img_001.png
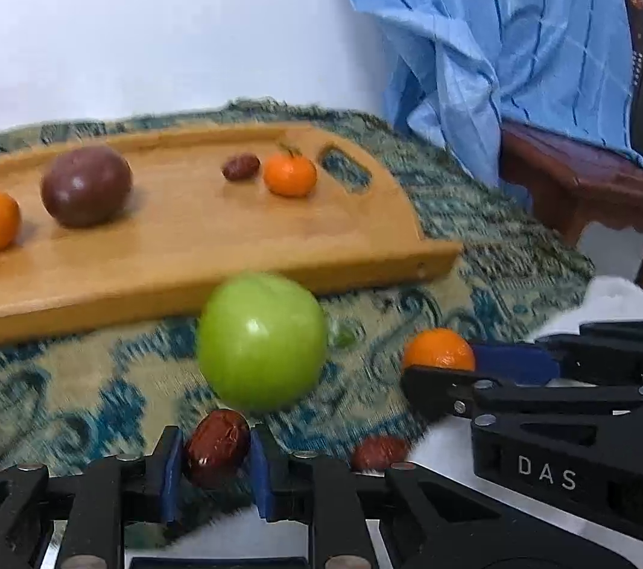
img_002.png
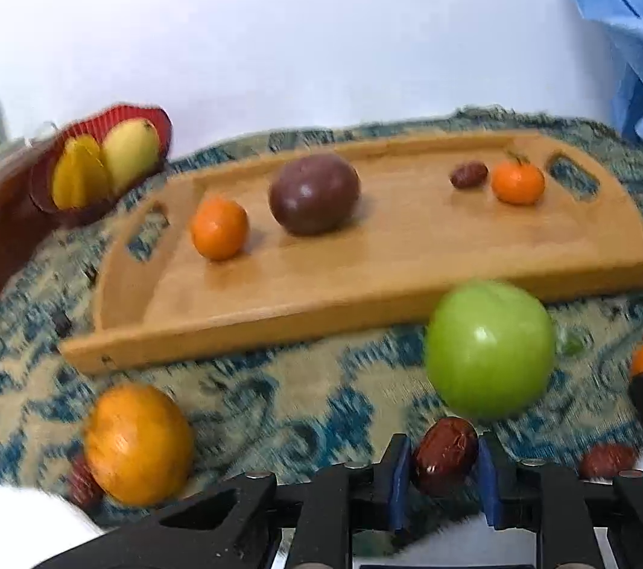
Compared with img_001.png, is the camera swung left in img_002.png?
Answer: yes
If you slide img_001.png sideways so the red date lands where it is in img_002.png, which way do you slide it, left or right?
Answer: right
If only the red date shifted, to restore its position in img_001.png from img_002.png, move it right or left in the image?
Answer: left
